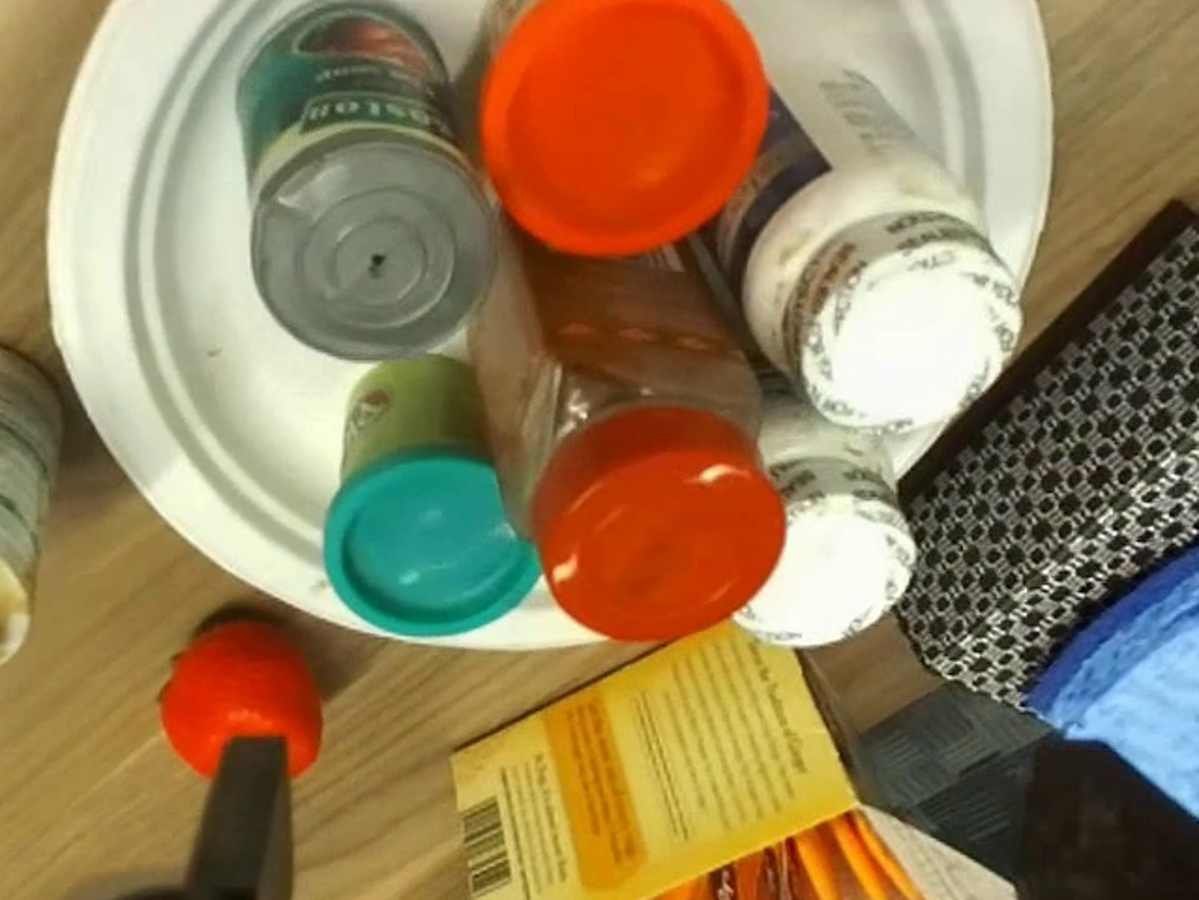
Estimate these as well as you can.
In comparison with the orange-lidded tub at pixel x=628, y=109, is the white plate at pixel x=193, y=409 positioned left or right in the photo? left
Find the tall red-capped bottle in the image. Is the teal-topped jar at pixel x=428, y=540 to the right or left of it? left
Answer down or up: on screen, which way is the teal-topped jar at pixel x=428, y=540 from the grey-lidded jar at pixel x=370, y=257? down
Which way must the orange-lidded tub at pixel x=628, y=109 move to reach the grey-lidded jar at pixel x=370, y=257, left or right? left
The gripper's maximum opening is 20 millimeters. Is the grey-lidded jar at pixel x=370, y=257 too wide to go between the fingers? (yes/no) yes
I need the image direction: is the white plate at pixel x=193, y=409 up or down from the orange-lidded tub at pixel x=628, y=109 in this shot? down
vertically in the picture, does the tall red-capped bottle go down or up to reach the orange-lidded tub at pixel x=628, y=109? up
